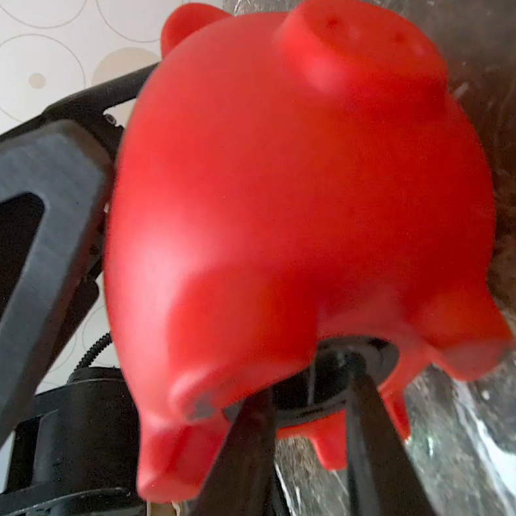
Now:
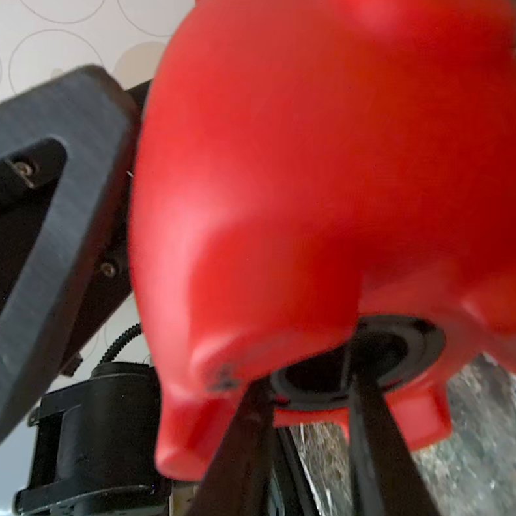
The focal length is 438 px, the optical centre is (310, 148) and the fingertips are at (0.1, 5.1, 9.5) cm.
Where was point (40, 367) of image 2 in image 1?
[26, 392]
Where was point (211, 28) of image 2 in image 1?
[178, 87]
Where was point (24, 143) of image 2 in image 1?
[0, 196]
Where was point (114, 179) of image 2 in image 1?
[91, 223]
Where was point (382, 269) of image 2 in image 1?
[338, 300]
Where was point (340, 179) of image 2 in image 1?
[298, 225]
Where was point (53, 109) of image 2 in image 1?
[29, 166]
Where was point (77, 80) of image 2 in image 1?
[52, 139]
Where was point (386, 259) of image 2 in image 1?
[341, 291]
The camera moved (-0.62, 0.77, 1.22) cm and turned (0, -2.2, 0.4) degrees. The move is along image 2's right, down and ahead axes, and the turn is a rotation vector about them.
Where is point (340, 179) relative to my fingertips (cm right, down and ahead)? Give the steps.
In image 1: (298, 225)
Lens distortion: small, but non-square pixels can throw off triangulation
Estimated depth ≈ 7.1 cm
Right of the camera = (x − centre x) × depth / focal length = (340 − 310) × 7.1 / 438 = 0.5 cm
Down from the camera = (y − centre y) × depth / focal length = (179 − 148) × 7.1 / 438 = 0.5 cm
Offset = (right, down, depth) − fingertips = (0.5, 0.5, 7.1) − (0.1, 5.1, 9.5) = (0.4, -4.6, -2.4) cm
Between the fingers? no
